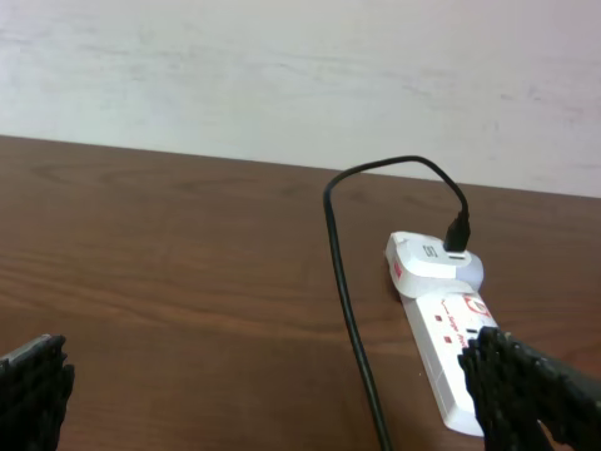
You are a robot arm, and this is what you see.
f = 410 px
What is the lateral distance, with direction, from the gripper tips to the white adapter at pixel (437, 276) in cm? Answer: 14 cm to the right to line up with the white adapter at pixel (437, 276).
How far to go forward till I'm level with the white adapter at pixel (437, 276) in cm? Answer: About 21 cm along the axis.
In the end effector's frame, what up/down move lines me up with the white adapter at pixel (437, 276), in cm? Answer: In the end effector's frame, the vertical correction needed to align with the white adapter at pixel (437, 276) is 10 cm down.
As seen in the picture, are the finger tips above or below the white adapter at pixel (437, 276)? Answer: The finger tips appear below the white adapter at pixel (437, 276) in the picture.
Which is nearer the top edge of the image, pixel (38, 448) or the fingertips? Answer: The fingertips are nearer the top of the image than pixel (38, 448).
